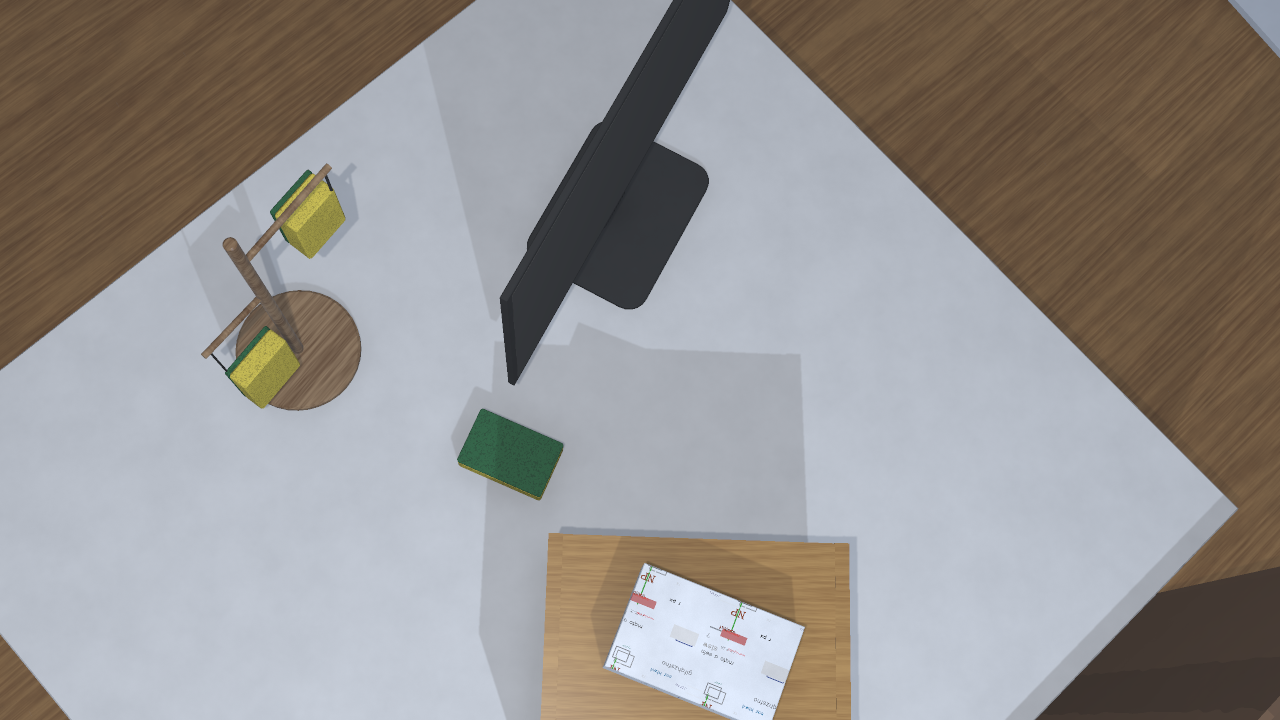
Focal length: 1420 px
<question>how much farther is the surface at (x=285, y=298) compared to the box at (x=703, y=646)
Answer in centimeters. Format: JSON</question>
<answer>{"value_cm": 34}</answer>
<question>Where along the depth axis is the sponge at (x=310, y=216), counting from the camera? Answer in centimeters. Format: JSON</question>
<answer>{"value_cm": 150}</answer>
<question>The surface at (x=632, y=594) vs the surface at (x=1184, y=517), which is nearer the lens? Format: JSON</question>
<answer>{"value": "surface at (x=632, y=594)"}</answer>
<question>Tell me how far it is between the sponge at (x=310, y=216) and the box at (x=703, y=646). Answer in centimeters. Format: JSON</question>
<answer>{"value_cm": 61}</answer>
<question>From the camera, how far is the surface at (x=1088, y=143)? Answer in centimeters. Format: JSON</question>
<answer>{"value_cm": 269}</answer>
<question>Find the depth of the surface at (x=718, y=241). Answer in centimeters. Format: JSON</question>
<answer>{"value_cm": 184}</answer>
<question>What's the camera's distance to the surface at (x=943, y=515)? Answer in centimeters. Format: JSON</question>
<answer>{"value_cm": 177}</answer>
<question>Camera distance of the surface at (x=308, y=337)? Answer in centimeters. Format: JSON</question>
<answer>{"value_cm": 176}</answer>
